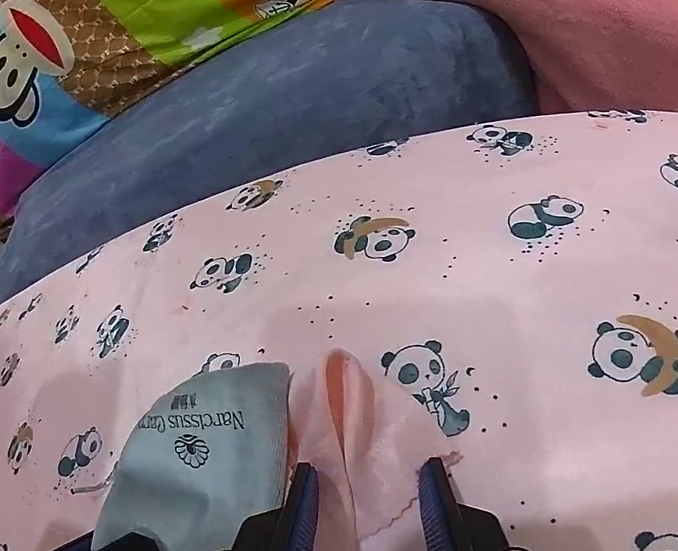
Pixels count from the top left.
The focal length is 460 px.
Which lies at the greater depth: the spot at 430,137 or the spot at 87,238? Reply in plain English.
Depth comparison of the spot at 430,137 and the spot at 87,238: the farther is the spot at 87,238.
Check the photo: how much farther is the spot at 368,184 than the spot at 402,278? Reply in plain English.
The depth gap between the spot at 402,278 and the farther spot at 368,184 is 0.056 metres.
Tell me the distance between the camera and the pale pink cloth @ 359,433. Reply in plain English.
Along the camera's viewing axis, the pale pink cloth @ 359,433 is 0.126 metres out.
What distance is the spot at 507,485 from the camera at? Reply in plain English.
From the lens, the spot at 507,485 is about 0.106 metres away.
